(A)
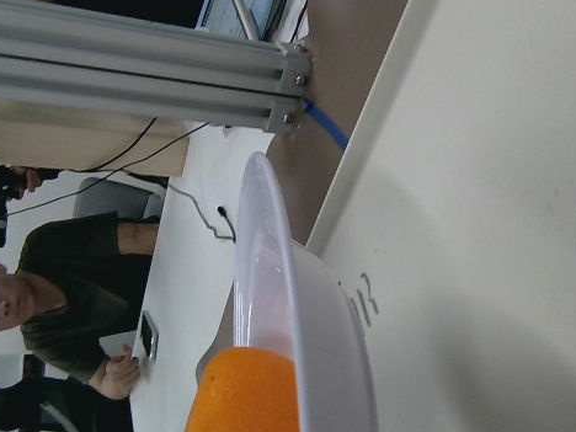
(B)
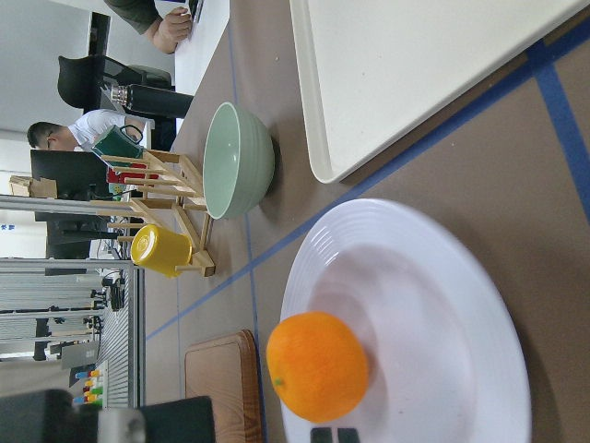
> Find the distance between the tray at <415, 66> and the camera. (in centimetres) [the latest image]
Maybe 28.9 centimetres.
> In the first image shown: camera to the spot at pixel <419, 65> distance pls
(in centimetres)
Maybe 33.0 centimetres.
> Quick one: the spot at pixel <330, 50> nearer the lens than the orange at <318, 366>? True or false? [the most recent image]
false
